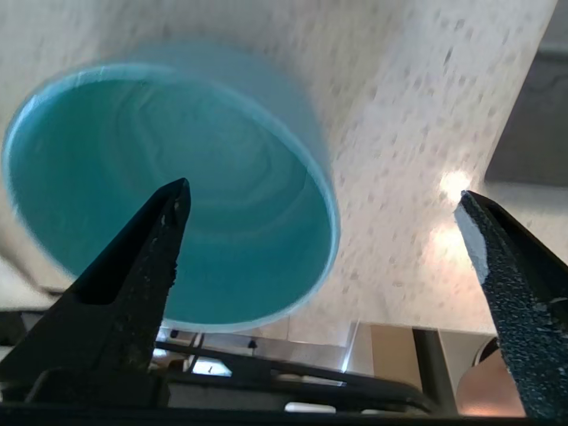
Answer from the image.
Q: Is the surface at (324,51) or the teal bowl at (148,177) the nearer one? Answer in a sentence.
A: The surface at (324,51) is in front.
Q: Is the surface at (322,106) or the surface at (241,393) the nearer one? Answer in a sentence.
A: The surface at (322,106) is in front.
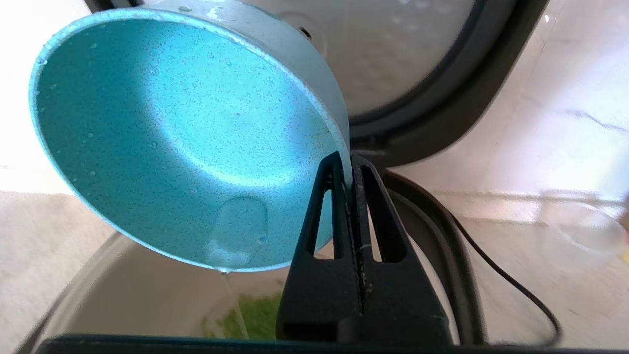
Q: Is the blue bowl at (171,132) or the surface at (75,105) the nearer one? Answer in a sentence.
A: The surface at (75,105) is in front.
Q: Is the surface at (554,24) or the surface at (259,209) the nearer one? Answer in a sentence.
A: The surface at (259,209) is in front.
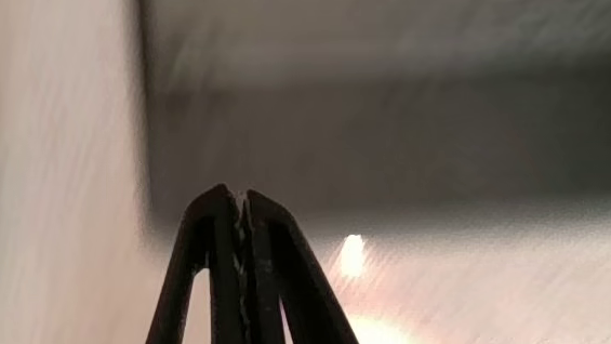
Q: Is the surface at (61,204) or the surface at (488,339) the nearer one? Answer in a sentence.
A: The surface at (61,204) is in front.
Q: Is the surface at (50,34) or the surface at (357,236) the nearer one? Answer in a sentence.
A: The surface at (50,34) is in front.
